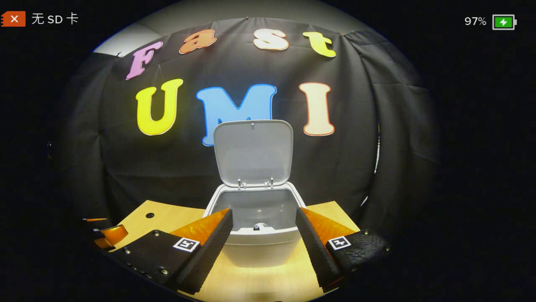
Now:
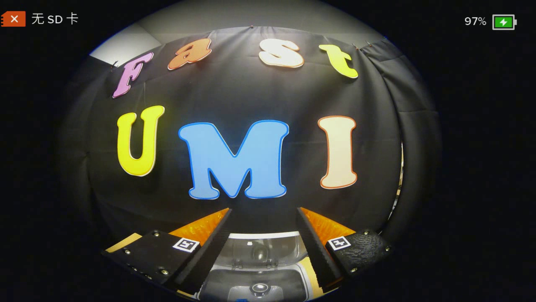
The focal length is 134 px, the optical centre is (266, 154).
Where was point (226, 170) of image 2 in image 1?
[232, 118]
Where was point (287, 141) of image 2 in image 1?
[275, 98]
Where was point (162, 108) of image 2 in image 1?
[181, 80]
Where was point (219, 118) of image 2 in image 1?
[226, 84]
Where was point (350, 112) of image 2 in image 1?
[326, 81]
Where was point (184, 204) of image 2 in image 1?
[197, 152]
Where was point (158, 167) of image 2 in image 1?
[177, 123]
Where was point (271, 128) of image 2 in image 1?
[264, 89]
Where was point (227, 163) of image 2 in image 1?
[232, 114]
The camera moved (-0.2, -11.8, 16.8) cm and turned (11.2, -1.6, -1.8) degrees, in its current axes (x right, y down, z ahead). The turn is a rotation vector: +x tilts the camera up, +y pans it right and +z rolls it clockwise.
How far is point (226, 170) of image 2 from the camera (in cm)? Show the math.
Same point in image 1: (232, 118)
Lens distortion: too large to triangulate
Estimated depth ≈ 39.8 cm
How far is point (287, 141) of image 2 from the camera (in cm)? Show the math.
Same point in image 1: (275, 98)
Lens distortion: too large to triangulate
Estimated depth ≈ 42.1 cm
